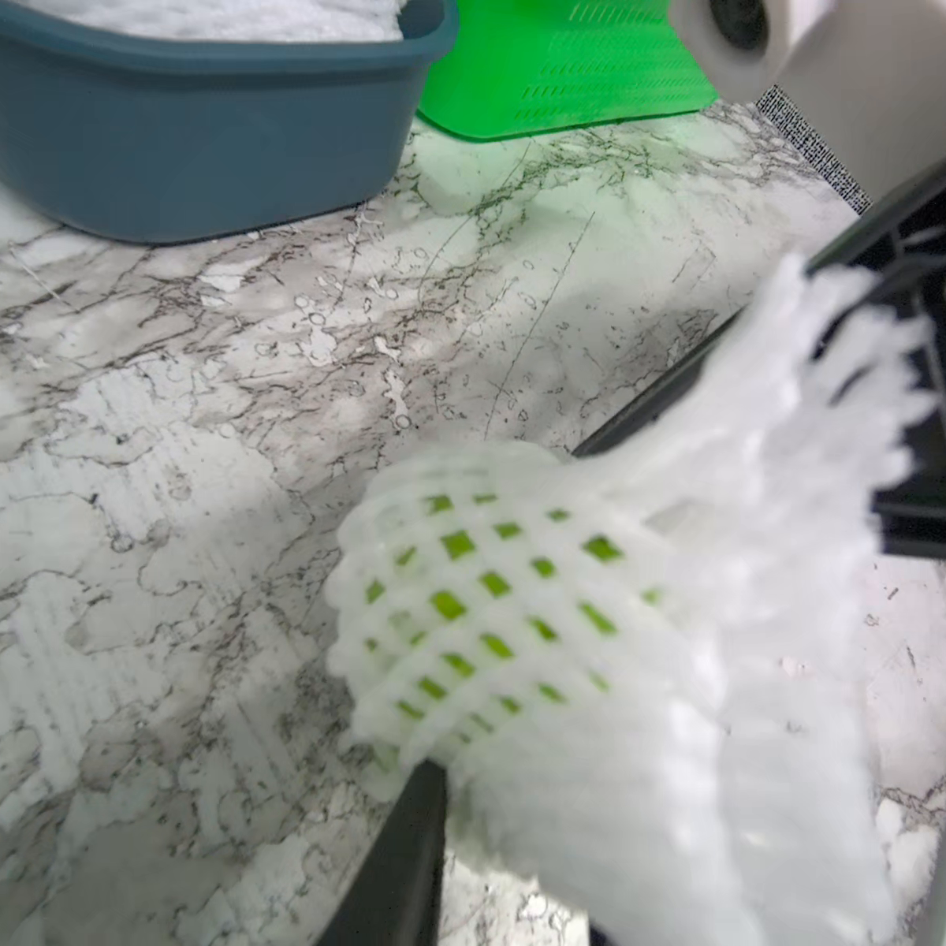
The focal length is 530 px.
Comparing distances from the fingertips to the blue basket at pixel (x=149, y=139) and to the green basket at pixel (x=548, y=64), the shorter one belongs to the blue basket.
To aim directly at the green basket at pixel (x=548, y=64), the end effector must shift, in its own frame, up.
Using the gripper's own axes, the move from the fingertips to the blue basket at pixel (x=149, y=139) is 3.6 inches to the left, 4.0 inches up and 3.9 inches forward.
